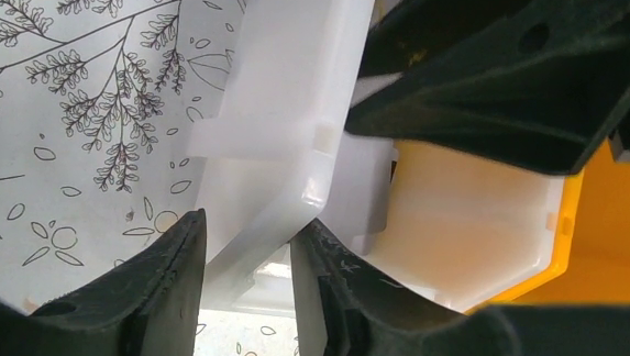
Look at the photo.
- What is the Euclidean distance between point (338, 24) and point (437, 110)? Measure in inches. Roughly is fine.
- 2 in
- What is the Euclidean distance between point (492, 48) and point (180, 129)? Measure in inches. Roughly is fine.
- 4 in
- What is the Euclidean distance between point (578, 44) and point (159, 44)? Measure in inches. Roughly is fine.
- 5 in
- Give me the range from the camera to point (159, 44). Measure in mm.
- 169 mm
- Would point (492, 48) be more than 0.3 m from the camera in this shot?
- no
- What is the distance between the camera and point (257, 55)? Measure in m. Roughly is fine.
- 0.17 m
